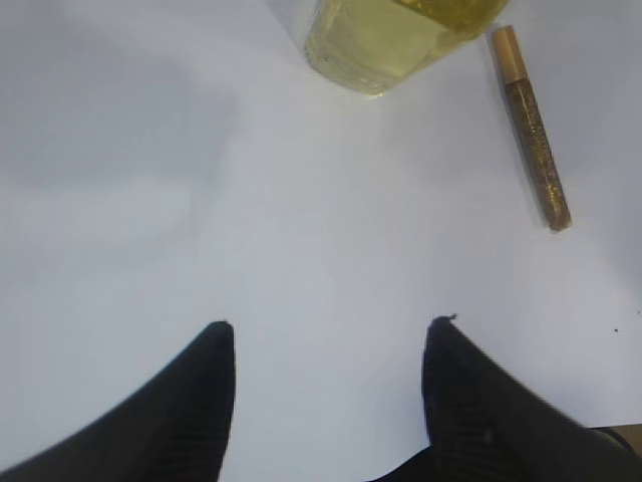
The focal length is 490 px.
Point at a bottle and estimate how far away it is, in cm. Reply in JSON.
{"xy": [391, 34], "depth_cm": 18.9}
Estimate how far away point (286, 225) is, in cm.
28.8
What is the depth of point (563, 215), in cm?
31.1
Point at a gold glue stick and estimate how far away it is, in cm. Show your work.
Location: (531, 125)
Opposite edges: (497, 27), (559, 231)
Span in the image = sqrt((559 - 497)**2 + (231 - 27)**2) = 213 px
True span ~ 13.1 cm
Depth = focal length * true span / span in the image = 490 * 13.1 / 213 = 30.1 cm
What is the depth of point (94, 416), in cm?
27.8
